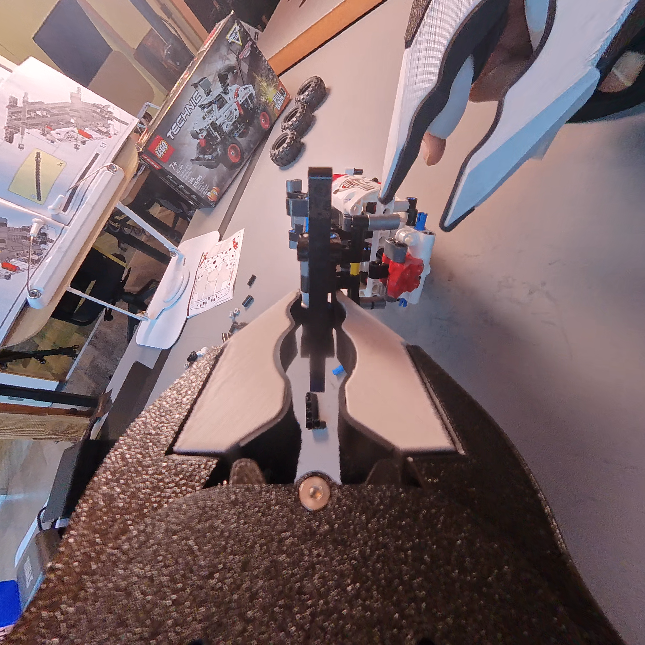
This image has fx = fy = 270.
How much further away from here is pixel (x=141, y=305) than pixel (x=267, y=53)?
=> 151.7 centimeters
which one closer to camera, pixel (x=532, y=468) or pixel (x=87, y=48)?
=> pixel (x=532, y=468)
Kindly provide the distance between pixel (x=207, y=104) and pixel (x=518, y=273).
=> 55.0 centimeters
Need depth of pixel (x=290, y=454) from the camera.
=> 22.3 centimeters
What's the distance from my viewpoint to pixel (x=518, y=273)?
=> 18.4 centimeters
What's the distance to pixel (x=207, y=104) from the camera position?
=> 46.2 centimeters
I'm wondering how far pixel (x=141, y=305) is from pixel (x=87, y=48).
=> 148.1 centimeters
